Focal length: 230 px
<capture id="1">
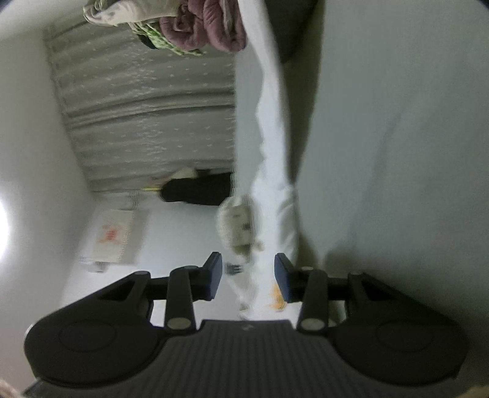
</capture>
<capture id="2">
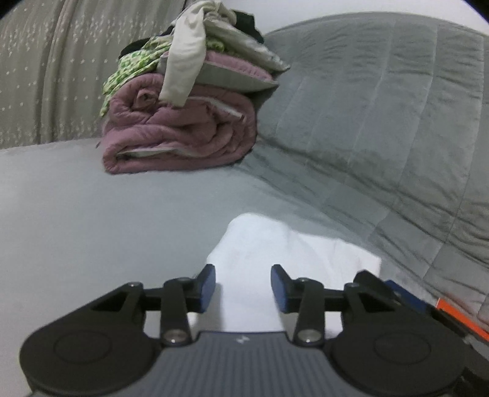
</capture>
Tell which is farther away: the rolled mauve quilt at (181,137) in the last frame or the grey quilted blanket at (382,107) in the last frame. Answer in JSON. {"result": "rolled mauve quilt"}
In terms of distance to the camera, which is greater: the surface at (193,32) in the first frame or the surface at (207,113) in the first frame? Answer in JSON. {"result": "surface at (207,113) in the first frame"}
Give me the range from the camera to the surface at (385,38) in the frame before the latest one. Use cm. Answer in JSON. {"result_cm": 6.6}
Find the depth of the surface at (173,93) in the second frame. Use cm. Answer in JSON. {"result_cm": 53.2}
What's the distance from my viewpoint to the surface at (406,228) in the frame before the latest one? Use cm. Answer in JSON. {"result_cm": 7.7}
